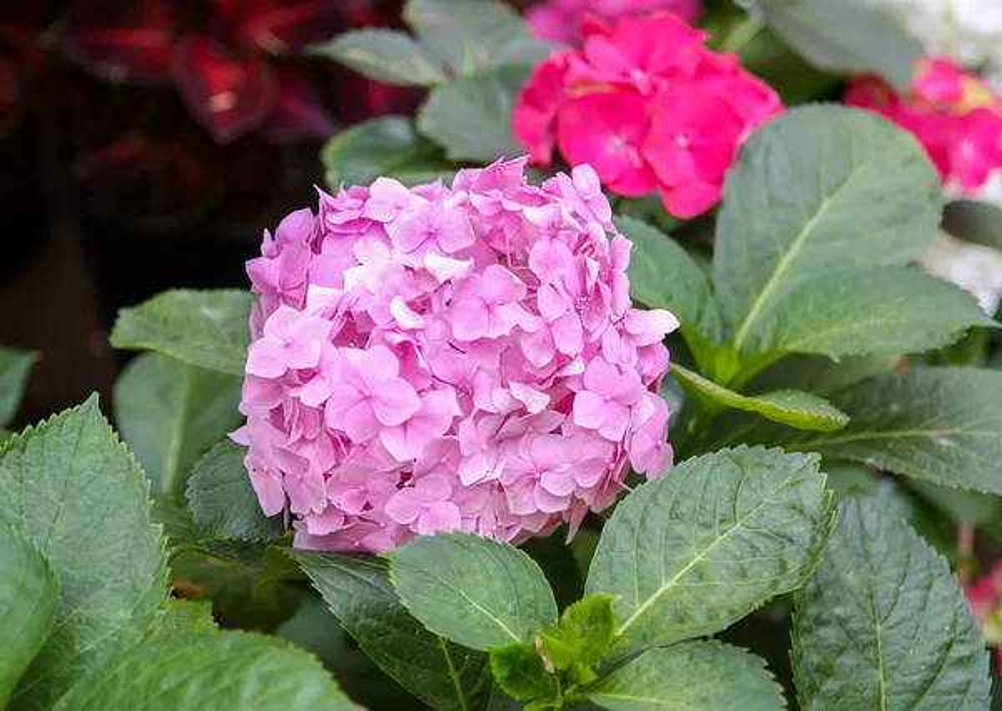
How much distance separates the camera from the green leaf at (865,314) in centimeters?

73.4 centimeters

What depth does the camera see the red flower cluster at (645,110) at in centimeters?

81.6 centimeters

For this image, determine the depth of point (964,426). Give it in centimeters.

74.1 centimeters

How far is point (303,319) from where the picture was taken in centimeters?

61.5 centimeters

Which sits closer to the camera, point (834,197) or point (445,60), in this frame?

Point (834,197)

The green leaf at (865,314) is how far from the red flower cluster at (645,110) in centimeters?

15.2 centimeters

